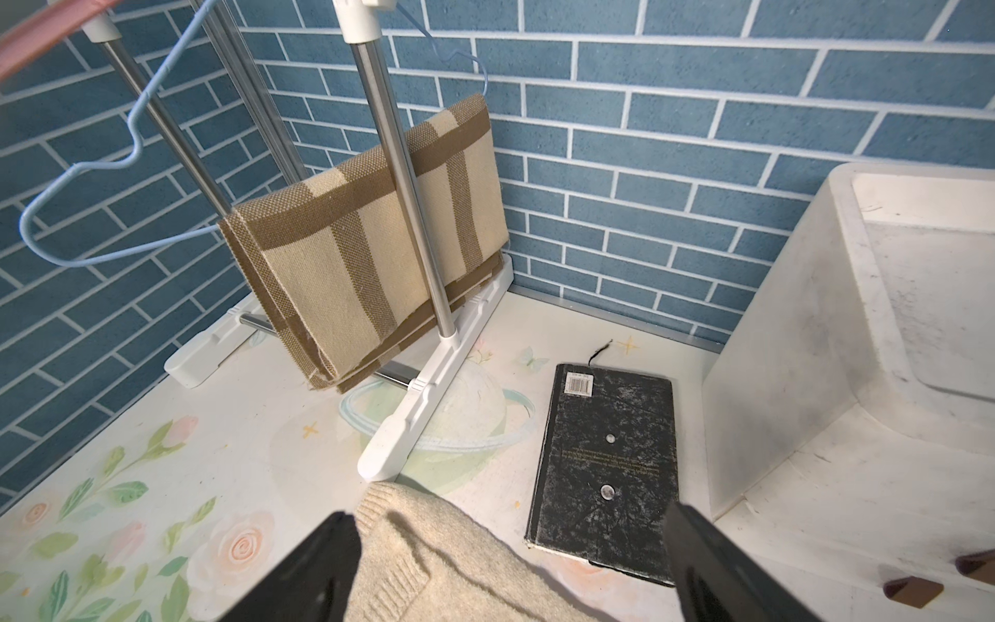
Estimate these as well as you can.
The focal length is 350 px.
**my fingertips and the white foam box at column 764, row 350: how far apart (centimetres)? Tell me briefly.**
Looks like 32.7 centimeters.

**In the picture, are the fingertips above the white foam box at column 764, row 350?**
No.

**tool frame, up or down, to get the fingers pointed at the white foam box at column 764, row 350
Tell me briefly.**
Go down.

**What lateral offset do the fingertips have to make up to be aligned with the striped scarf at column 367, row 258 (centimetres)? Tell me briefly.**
Approximately 13.6 centimeters to the left.

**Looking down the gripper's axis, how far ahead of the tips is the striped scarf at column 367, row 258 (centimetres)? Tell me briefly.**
27.0 centimeters or so.

